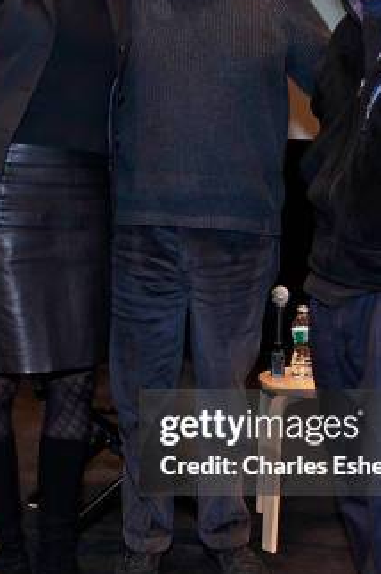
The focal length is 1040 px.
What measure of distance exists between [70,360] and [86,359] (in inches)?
1.5

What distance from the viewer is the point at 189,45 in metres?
2.11

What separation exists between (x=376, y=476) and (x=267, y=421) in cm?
73

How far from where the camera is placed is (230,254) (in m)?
2.17

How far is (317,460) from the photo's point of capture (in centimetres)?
333

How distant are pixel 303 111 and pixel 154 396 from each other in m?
2.30

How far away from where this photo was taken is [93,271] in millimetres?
2034

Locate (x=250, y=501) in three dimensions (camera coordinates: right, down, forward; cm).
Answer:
(17, 60, 292)

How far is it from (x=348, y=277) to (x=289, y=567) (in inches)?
37.4

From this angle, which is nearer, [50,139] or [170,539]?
[50,139]

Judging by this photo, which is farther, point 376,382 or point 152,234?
point 152,234

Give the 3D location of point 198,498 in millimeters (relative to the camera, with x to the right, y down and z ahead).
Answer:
(18, 471, 2340)

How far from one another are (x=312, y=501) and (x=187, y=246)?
1087mm

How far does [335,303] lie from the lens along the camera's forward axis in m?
1.80

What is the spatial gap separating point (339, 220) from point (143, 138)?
1.80ft

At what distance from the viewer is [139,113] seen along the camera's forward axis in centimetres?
215

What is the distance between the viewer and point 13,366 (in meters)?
1.96

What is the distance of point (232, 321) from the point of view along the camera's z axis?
2206mm

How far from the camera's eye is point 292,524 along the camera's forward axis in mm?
2734

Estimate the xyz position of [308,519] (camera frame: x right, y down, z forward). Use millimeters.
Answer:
(315, 617, 2776)
